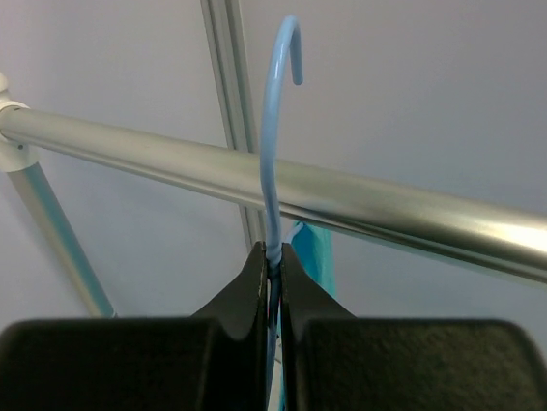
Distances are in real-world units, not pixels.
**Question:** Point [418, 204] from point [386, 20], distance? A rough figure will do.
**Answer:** 26 centimetres.

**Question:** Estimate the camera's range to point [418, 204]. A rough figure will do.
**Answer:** 11 centimetres.

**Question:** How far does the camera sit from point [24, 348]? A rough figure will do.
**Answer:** 3 centimetres.

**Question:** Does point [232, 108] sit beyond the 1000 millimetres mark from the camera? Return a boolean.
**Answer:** False

